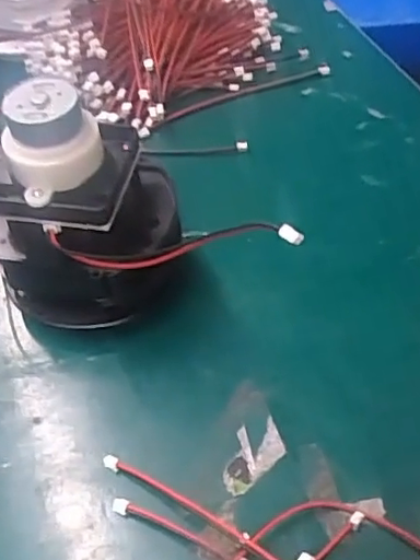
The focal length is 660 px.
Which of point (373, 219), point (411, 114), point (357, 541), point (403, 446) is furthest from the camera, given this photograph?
point (411, 114)

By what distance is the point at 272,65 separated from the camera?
34.9cm

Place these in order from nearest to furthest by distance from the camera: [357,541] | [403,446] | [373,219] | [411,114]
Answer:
[357,541]
[403,446]
[373,219]
[411,114]

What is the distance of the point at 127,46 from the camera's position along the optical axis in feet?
1.125

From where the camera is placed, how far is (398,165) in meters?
0.307

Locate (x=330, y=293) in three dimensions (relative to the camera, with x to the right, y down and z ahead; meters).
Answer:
(0.048, 0.006, 0.261)

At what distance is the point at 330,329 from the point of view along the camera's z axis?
0.251 meters

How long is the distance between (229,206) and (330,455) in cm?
12.2

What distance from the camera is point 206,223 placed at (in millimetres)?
289

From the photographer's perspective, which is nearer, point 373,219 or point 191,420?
point 191,420

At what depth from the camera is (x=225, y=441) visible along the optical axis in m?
0.227

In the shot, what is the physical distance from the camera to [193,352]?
0.819ft

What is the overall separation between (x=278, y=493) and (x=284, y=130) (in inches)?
7.09

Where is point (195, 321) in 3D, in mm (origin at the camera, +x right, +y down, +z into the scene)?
(-6, 16, 258)

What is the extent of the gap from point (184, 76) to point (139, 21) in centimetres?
3.8

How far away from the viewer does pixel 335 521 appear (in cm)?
20.8

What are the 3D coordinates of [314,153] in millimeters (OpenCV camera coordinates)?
(49, -59, 312)

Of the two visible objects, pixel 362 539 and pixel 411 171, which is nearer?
pixel 362 539

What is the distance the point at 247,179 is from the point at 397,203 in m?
0.068

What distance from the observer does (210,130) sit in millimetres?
328

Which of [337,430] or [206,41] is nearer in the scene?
[337,430]

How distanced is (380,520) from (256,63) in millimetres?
238

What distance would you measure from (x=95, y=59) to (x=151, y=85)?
2.9cm
